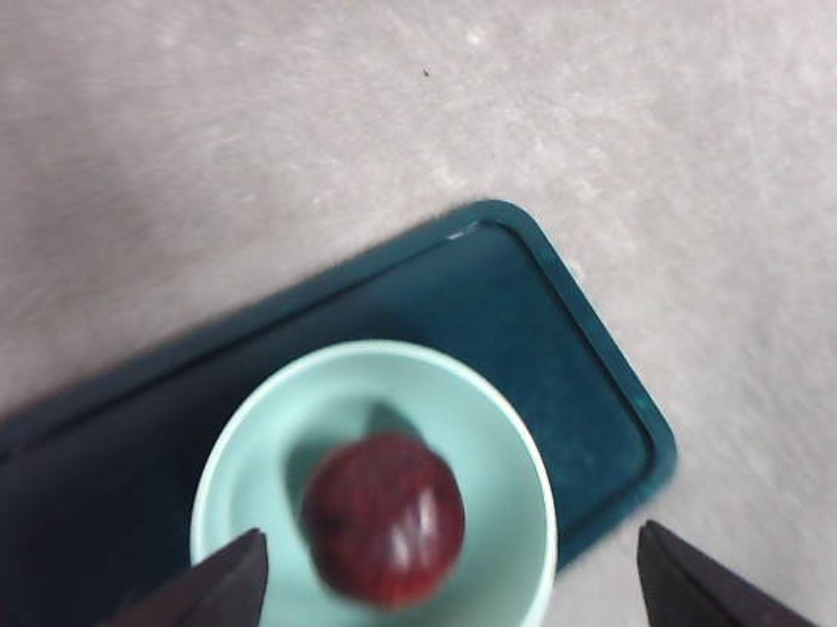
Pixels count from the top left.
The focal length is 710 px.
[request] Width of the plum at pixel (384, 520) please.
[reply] about 55 millimeters
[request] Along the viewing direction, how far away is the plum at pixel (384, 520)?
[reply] about 237 millimeters
